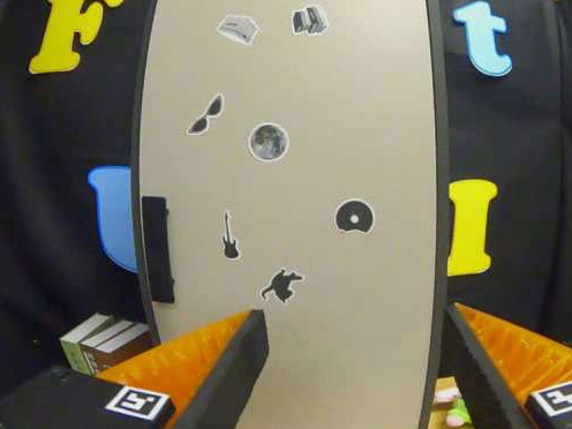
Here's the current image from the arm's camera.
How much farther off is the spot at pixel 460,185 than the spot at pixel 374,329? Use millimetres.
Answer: 498 millimeters.
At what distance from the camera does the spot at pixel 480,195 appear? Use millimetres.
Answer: 950 millimeters.
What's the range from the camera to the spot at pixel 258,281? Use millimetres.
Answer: 449 millimeters.
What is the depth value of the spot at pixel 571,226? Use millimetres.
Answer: 918 millimeters.
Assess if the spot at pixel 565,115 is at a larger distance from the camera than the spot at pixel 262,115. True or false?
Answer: True.
